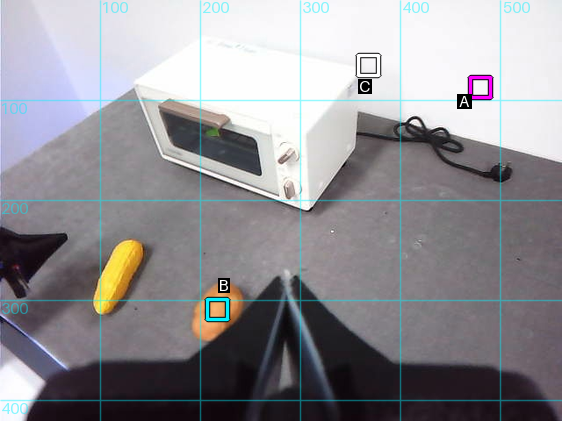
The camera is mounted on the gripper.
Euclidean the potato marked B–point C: 610 mm
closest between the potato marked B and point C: the potato marked B
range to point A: 776 mm
